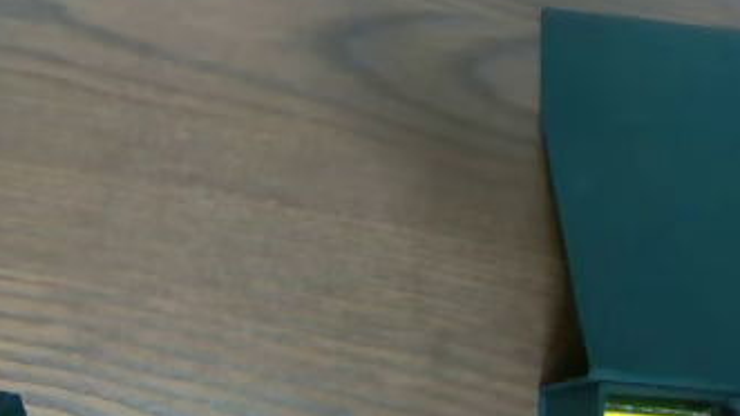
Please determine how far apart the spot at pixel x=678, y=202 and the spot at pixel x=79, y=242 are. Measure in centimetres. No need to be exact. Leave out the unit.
34
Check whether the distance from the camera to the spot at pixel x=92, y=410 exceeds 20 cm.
yes
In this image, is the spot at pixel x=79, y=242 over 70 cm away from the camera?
no
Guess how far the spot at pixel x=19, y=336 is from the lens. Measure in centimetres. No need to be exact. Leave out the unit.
40
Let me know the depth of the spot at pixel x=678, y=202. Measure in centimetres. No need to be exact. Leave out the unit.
41
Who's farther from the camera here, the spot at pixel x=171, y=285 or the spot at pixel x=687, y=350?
spot at pixel x=171, y=285
